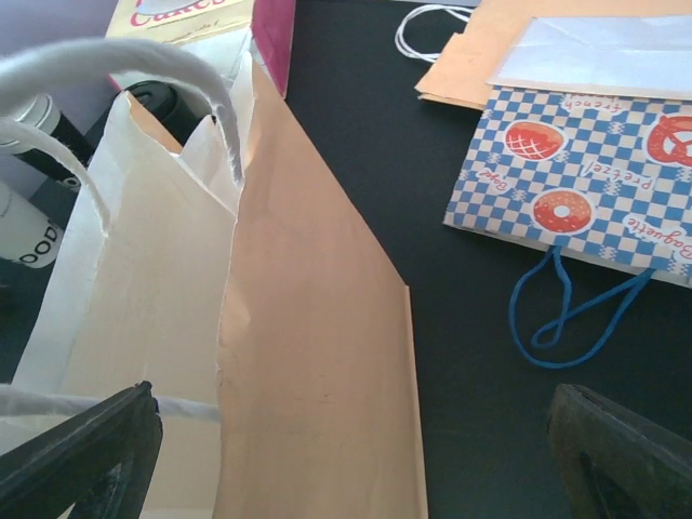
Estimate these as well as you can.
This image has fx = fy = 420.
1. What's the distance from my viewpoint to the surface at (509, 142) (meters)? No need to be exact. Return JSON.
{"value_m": 0.41}
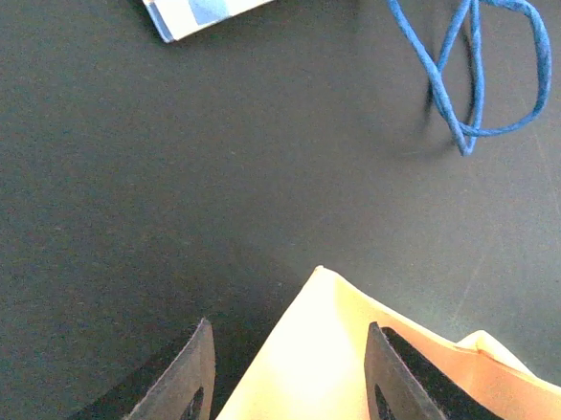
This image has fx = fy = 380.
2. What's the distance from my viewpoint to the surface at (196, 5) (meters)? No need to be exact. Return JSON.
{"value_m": 0.12}
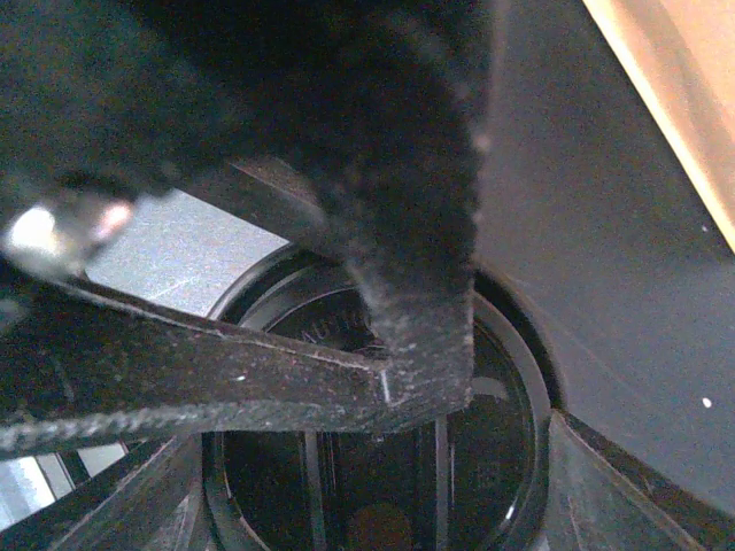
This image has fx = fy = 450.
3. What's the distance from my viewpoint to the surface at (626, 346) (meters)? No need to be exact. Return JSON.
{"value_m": 0.21}
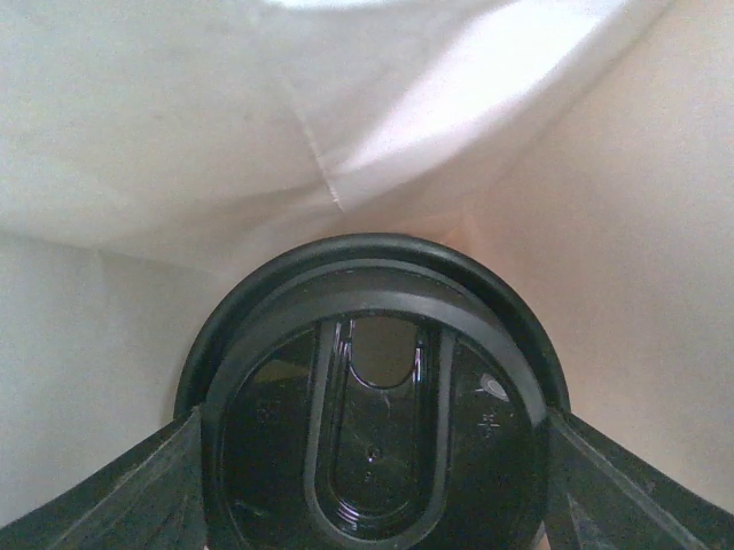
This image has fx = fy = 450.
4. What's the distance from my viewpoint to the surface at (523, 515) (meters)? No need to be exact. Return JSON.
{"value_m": 0.09}
